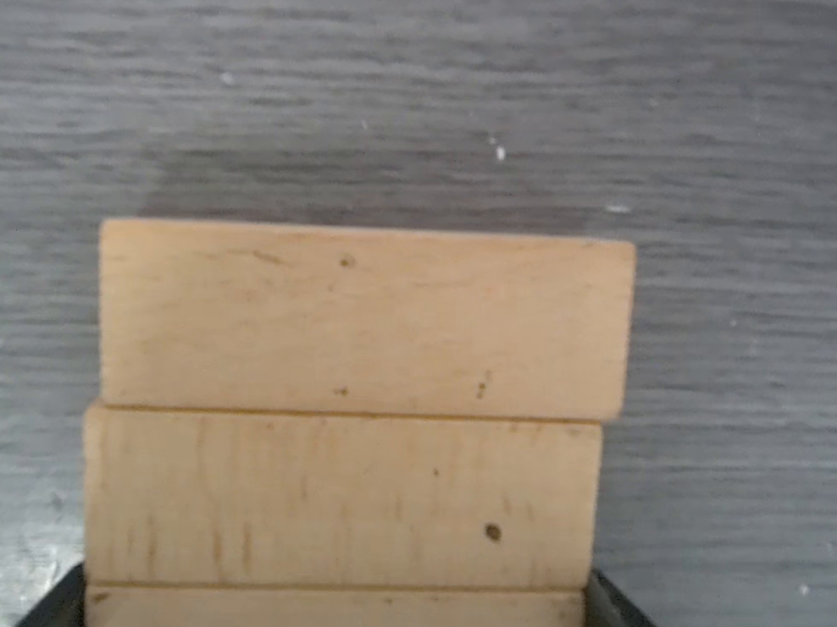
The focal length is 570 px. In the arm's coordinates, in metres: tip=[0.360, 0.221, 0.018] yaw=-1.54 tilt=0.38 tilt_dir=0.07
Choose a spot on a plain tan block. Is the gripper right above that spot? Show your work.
Plain tan block: at (222, 497)
Spot straight below the gripper: (350, 593)
Offset right in the picture ≈ -0.016 m
Offset up in the picture ≈ 0.023 m
Picture right, in the arm's axes = (cos(yaw), sin(yaw)) = (cos(-1.54), sin(-1.54)) = (0.031, -1.000)
Picture up, in the arm's axes = (-sin(yaw), cos(yaw)) = (1.000, 0.031)
Move = offset right * picture right + offset up * picture up = -0.016 * (0.031, -1.000) + 0.023 * (1.000, 0.031) = (0.023, 0.017) m
Goal = tip + move = (0.360, 0.221) + (0.023, 0.017) = (0.383, 0.238) m
Distance to move = sqrt(0.023^2 + 0.017^2) = 0.029 m
Lined up (within 0.02 m)? 0.029 >= 0.02, so no
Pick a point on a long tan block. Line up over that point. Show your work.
Long tan block: at (278, 318)
Spot straight below the gripper: (350, 593)
Offset right in the picture ≈ -0.009 m
Offset up in the picture ≈ 0.045 m
Picture right, in the arm's axes = (cos(yaw), sin(yaw)) = (cos(-1.54), sin(-1.54)) = (0.031, -1.000)
Picture up, in the arm's axes = (-sin(yaw), cos(yaw)) = (1.000, 0.031)
Move = offset right * picture right + offset up * picture up = -0.009 * (0.031, -1.000) + 0.045 * (1.000, 0.031) = (0.045, 0.010) m
Goal = tip + move = (0.360, 0.221) + (0.045, 0.010) = (0.405, 0.231) m
Distance to move = sqrt(0.045^2 + 0.010^2) = 0.046 m
Lined up before moving (within 0.02 m)? 0.046 >= 0.02, so no
